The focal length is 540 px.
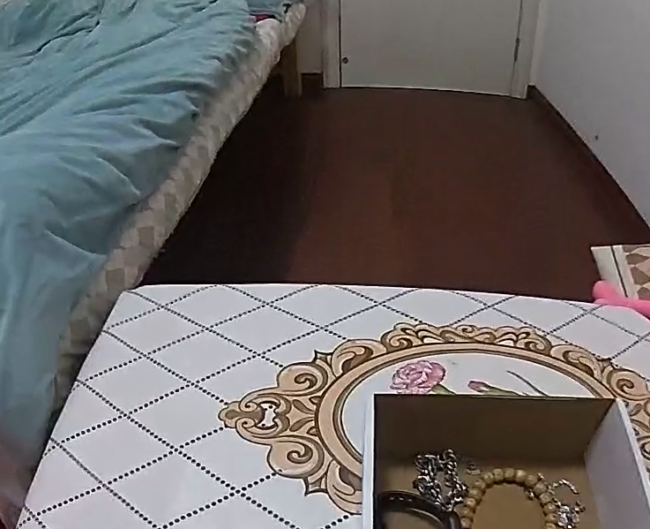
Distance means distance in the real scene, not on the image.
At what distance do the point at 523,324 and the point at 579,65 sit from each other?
1.73m

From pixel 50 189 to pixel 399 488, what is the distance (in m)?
0.42

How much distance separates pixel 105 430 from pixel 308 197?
1.25 meters

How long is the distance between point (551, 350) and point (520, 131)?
6.065 ft

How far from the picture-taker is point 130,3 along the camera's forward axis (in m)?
1.51

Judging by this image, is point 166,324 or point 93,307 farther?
point 93,307

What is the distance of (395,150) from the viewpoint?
6.141 feet

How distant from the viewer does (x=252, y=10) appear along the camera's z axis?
1.64 metres

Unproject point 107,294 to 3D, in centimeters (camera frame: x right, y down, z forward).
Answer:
(-24.3, 2.4, 57.6)

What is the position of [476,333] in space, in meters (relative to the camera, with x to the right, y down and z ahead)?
(0.138, 0.060, 0.480)

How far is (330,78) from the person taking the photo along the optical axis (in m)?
2.42

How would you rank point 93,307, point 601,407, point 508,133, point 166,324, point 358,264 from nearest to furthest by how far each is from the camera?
point 601,407 → point 166,324 → point 93,307 → point 358,264 → point 508,133

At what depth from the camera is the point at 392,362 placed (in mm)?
453

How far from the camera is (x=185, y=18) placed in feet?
4.01

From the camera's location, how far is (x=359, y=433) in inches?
15.52

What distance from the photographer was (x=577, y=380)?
43.2 centimetres

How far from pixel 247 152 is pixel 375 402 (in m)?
1.66

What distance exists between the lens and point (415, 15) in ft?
7.24

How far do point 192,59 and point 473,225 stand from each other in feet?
2.94

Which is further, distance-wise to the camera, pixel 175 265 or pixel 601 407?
pixel 175 265

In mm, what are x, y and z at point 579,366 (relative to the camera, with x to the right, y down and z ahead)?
(230, 82, 446)

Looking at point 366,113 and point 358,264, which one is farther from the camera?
point 366,113

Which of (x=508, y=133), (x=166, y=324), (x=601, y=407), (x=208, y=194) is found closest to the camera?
(x=601, y=407)
